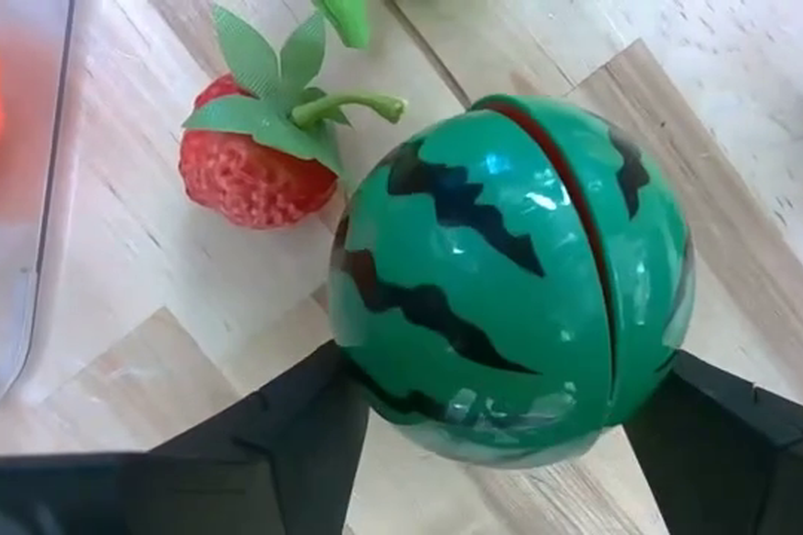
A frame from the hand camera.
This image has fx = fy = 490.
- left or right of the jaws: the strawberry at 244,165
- left
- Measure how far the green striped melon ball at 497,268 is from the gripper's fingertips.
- 4.8 centimeters
